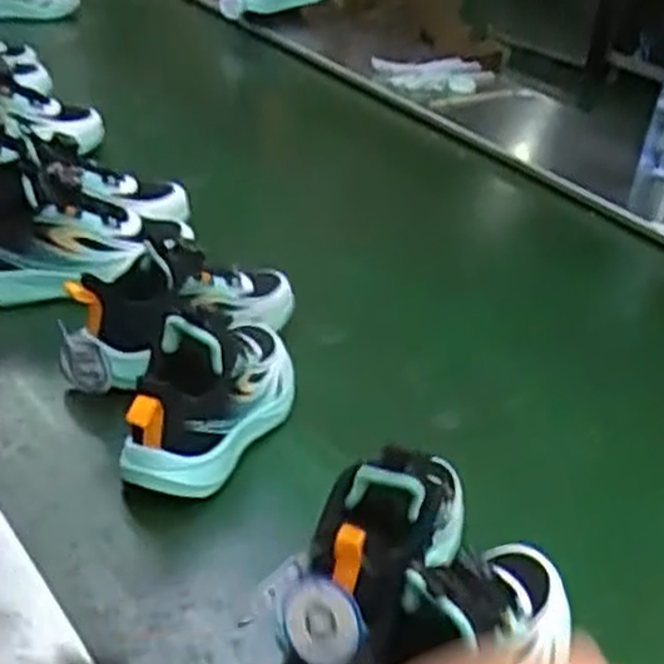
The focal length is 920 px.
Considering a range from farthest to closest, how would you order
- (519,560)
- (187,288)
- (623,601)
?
(623,601)
(187,288)
(519,560)

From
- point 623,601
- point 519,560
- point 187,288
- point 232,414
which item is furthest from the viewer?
point 623,601

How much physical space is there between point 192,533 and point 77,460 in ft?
0.337

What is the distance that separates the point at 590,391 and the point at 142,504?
0.589m

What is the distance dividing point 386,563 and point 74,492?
0.260 m

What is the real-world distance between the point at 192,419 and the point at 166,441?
0.075ft

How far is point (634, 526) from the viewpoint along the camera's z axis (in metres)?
0.985

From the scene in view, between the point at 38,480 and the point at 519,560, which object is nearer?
the point at 519,560

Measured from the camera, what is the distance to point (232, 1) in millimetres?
1566

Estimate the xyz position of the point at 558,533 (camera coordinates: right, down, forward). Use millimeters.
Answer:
(255, 227, 1014)

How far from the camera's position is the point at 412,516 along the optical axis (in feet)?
1.698

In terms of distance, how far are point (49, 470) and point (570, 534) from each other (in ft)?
1.947

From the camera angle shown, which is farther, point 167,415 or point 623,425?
point 623,425

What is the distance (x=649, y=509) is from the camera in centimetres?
97.9

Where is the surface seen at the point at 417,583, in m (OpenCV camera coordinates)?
(0.043, 0.126, 0.456)

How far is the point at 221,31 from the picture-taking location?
168.6cm

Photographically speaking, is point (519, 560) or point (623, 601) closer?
point (519, 560)

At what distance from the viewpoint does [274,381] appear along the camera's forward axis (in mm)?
727

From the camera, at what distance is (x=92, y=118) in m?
1.097

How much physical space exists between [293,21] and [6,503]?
141.1cm

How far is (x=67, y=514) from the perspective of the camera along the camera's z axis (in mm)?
639

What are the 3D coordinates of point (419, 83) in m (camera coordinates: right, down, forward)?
(0.134, -0.380, 1.419)

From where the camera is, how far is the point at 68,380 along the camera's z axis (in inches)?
29.17
